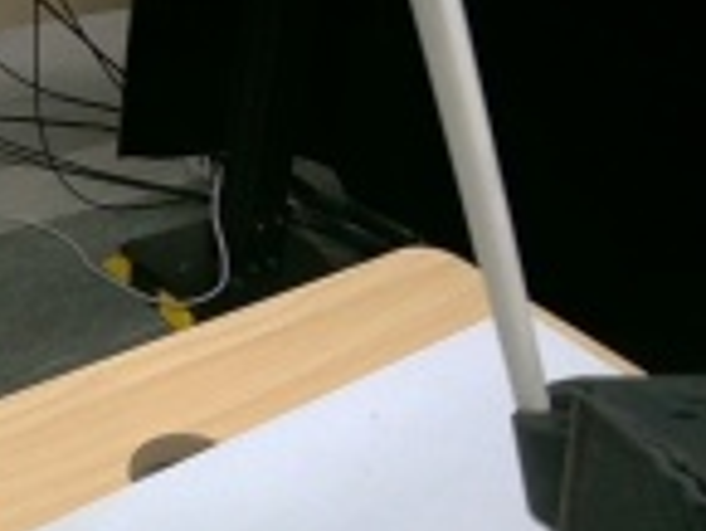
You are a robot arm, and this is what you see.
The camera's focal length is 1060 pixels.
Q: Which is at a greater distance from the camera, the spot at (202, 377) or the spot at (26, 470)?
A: The spot at (202, 377) sits farther back.
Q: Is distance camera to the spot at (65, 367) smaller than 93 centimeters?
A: no
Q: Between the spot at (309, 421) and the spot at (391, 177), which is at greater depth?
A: The spot at (391, 177), it's more distant.
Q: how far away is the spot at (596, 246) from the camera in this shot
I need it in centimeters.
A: It's about 133.8 centimeters away.
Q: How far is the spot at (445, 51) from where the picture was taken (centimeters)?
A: Depth: 18.8 centimeters.
